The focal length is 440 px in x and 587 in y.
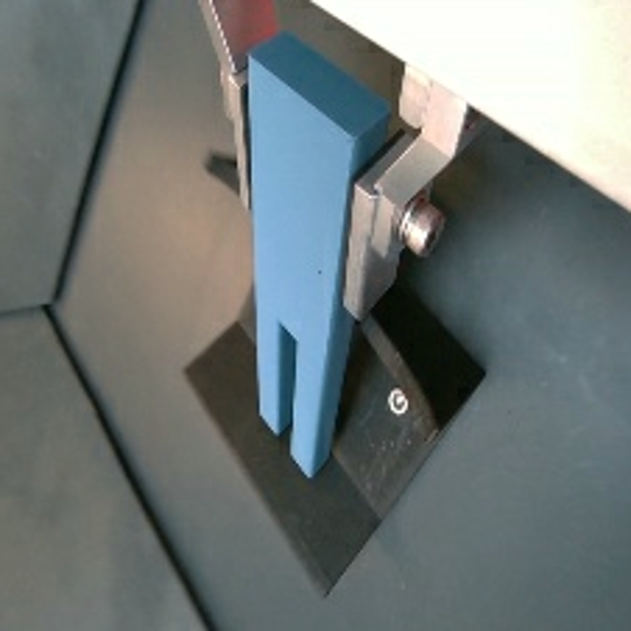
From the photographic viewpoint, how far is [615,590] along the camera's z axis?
180 mm

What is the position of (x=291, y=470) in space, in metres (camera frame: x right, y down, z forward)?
(-0.013, 0.062, 0.231)

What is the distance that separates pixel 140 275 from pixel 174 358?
2.21 inches

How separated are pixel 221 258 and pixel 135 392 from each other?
121 millimetres

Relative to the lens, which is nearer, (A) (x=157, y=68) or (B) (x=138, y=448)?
(A) (x=157, y=68)

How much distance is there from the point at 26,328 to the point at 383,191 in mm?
394

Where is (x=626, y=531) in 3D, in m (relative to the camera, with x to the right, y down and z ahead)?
(0.123, 0.064, 0.177)

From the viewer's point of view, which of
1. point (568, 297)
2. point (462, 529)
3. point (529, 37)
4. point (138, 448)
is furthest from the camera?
point (138, 448)

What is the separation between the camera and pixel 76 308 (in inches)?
14.40

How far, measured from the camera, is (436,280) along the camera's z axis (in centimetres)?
20.8

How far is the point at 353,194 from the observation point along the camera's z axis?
114 millimetres

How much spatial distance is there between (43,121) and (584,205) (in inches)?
13.79

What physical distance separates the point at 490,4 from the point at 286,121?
0.198 feet

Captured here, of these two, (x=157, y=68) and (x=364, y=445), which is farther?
(x=157, y=68)

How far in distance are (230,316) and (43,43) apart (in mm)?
201

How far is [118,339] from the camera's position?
0.338 m

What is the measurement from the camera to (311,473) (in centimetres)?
22.4

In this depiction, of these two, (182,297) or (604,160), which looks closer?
(604,160)

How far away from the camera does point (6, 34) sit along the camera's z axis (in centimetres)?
29.2

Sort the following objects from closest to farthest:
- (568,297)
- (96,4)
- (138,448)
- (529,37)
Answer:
(529,37), (568,297), (96,4), (138,448)

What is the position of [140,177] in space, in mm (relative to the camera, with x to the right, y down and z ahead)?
(-127, -76, 312)

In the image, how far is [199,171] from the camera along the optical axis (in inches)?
11.08

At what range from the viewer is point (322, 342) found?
0.154 meters
